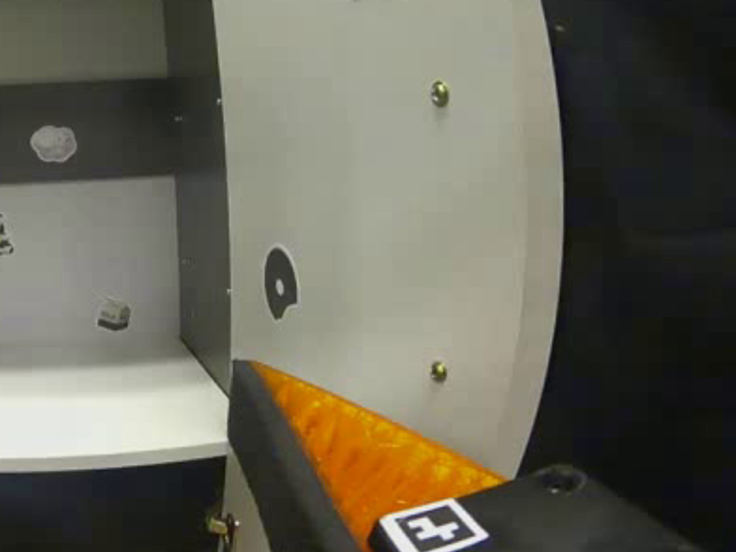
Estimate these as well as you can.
What distance is pixel <323, 293> from the camera at? Write numbers in words.
twenty-seven centimetres
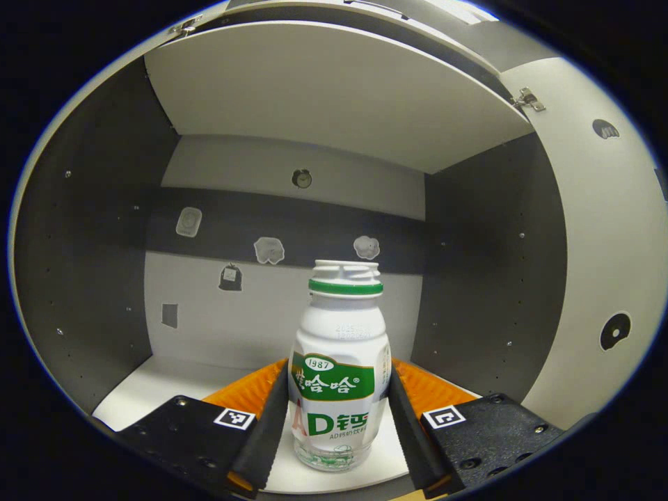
What distance is pixel <439, 194> from the camera at? Write numbers in words.
thirty-seven centimetres
